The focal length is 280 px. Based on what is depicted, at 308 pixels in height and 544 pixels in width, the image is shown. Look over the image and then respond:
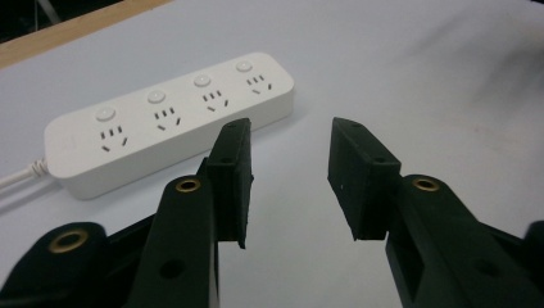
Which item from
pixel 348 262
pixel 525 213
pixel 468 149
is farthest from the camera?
pixel 468 149

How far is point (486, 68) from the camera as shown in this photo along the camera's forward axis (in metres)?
0.317

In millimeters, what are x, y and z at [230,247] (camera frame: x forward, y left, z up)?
(196, 29, -65)

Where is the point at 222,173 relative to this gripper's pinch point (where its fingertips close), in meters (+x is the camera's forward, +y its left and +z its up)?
(-0.027, 0.019, -0.010)

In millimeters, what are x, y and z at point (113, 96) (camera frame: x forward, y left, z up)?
(288, 165, 60)

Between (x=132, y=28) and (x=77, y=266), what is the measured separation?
1.294ft

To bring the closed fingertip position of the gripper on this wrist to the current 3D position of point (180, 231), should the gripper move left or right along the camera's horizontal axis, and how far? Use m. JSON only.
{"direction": "left", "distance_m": 0.025}

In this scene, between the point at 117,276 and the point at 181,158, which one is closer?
the point at 117,276

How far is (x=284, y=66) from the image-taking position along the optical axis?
1.047 feet

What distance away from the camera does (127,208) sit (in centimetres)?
21.3

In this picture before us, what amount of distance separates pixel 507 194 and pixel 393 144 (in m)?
0.094

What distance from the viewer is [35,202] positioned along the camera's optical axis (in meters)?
0.215

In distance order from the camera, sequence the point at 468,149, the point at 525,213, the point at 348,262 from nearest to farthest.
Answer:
the point at 348,262, the point at 525,213, the point at 468,149

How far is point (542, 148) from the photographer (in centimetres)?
24.8

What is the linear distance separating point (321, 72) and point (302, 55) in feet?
0.121

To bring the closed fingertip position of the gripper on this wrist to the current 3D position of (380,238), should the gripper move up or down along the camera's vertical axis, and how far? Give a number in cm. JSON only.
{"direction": "down", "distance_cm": 3.1}

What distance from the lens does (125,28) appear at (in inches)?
14.48

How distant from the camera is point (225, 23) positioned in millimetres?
375

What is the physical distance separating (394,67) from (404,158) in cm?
13.2

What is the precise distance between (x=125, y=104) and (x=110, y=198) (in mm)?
79

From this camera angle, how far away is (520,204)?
0.215m

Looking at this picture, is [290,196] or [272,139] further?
[272,139]

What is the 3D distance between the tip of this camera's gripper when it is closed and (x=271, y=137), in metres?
0.148

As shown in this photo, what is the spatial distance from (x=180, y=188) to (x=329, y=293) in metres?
0.143

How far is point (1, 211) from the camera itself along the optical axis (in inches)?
8.28

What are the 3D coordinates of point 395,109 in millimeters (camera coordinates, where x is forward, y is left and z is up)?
(277, -123, 45)
